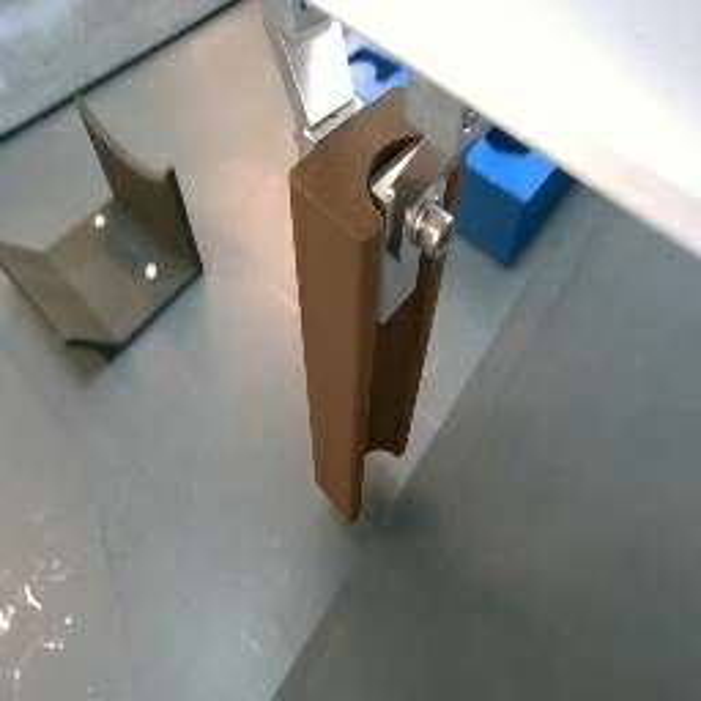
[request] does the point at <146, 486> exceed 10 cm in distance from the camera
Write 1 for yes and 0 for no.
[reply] 1
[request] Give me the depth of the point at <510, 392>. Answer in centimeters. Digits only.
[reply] 23.8
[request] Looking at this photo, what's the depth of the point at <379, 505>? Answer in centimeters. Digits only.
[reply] 25.3
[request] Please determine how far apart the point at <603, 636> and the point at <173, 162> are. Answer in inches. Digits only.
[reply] 17.0
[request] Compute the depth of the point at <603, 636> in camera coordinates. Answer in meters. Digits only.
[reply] 0.123
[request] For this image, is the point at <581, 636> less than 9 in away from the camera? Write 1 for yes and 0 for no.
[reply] 1
